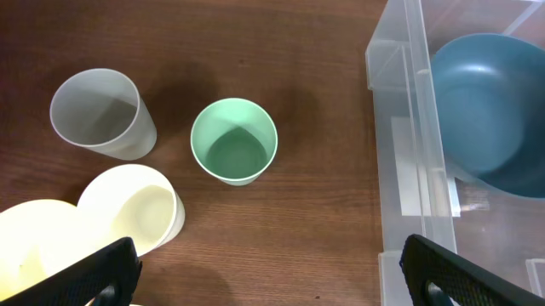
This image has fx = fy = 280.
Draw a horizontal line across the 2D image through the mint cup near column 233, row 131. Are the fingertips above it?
nope
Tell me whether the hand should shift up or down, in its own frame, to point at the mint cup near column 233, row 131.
down
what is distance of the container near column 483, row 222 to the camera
0.323 m
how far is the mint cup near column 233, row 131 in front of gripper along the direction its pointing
0.224 m
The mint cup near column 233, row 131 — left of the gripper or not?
yep
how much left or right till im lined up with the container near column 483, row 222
0.248 m to the right
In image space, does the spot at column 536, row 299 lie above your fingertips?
nope
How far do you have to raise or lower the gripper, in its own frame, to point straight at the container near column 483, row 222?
0.142 m down
